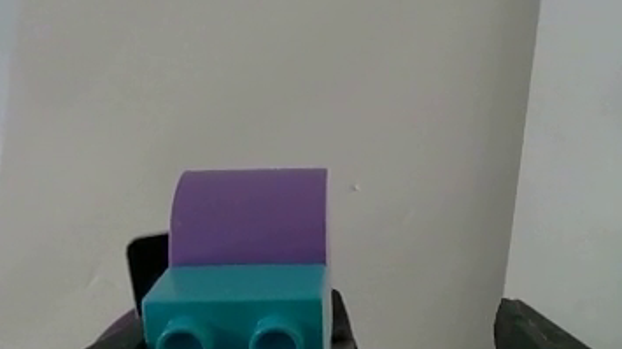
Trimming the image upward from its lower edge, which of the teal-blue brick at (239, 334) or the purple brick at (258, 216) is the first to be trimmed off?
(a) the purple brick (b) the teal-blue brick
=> (b) the teal-blue brick
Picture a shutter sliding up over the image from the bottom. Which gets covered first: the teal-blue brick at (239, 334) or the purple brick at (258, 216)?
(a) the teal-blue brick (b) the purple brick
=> (a) the teal-blue brick
